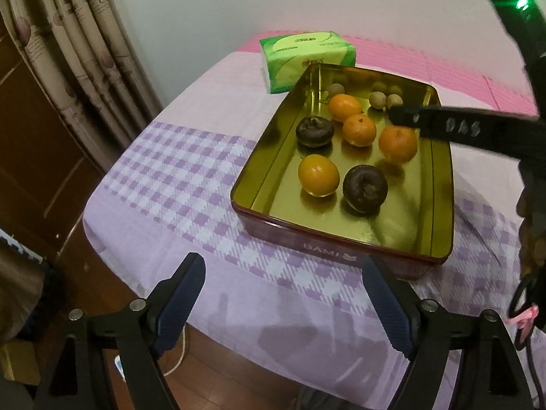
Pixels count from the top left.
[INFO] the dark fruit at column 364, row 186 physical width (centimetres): 4
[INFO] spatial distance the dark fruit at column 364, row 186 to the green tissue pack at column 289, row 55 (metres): 0.22
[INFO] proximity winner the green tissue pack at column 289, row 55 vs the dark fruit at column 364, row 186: dark fruit
